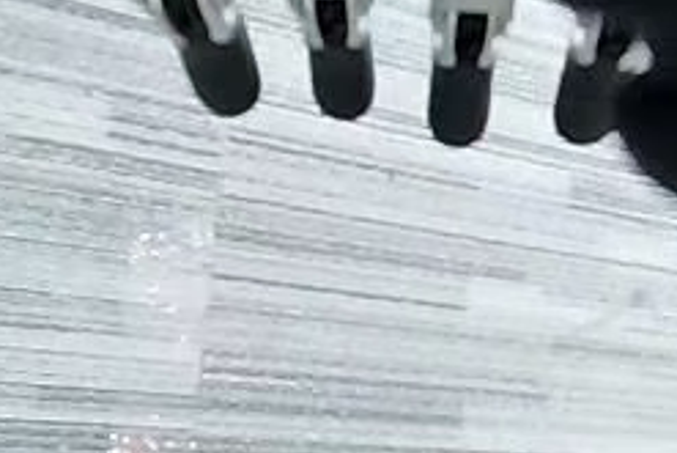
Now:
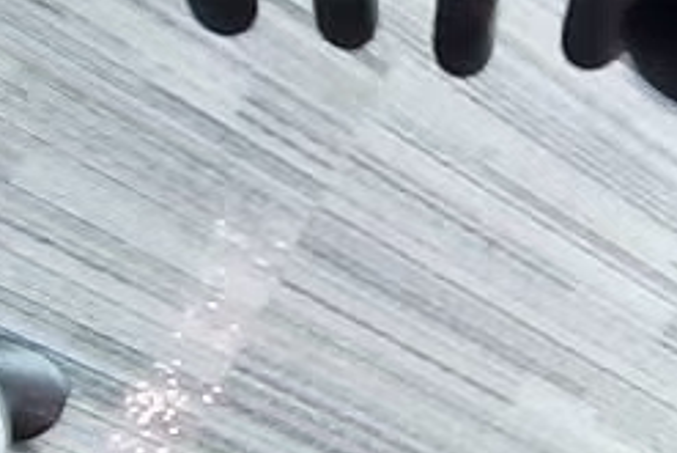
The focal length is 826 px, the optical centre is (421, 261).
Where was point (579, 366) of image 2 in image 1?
[512, 253]
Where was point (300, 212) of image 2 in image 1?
[205, 207]
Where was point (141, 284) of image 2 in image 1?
[84, 327]
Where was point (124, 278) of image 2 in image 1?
[66, 328]
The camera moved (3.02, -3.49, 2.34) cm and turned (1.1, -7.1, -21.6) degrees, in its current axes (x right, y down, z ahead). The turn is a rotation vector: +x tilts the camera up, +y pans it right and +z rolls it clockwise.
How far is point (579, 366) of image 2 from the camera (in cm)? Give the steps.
In image 1: (512, 253)
Lens distortion: small
Without the rotation = (512, 253) rotated by (-1.1, 7.1, 21.6) degrees = (609, 323)
Shift in y = 323 − 366 = -43 px
Pixels from centre = 323 − 261 = 62 px
Depth = (focal length × move down − pixels from centre × move ahead) / shift = (826 × (-3.49) − 62 × 2.34) / (-43) = (-2882.74 − 145.08) / (-43) = -3027.82 / (-43) = 70.4 cm
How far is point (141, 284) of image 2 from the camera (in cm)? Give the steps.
In image 1: (84, 327)
Lens distortion: small
Without the rotation = (84, 327) rotated by (-1.1, 7.1, 21.6) degrees = (193, 235)
Shift in x = 193 − 141 = 52 px
Pixels from centre = 193 − 421 = -228 px
Depth = (focal length × move right − pixels from centre × move ahead) / shift = (826 × 3.02 − (-228) × 2.34) / 52 = (2494.52 − (-533.52)) / 52 = 3028.04 / 52 = 58.2 cm
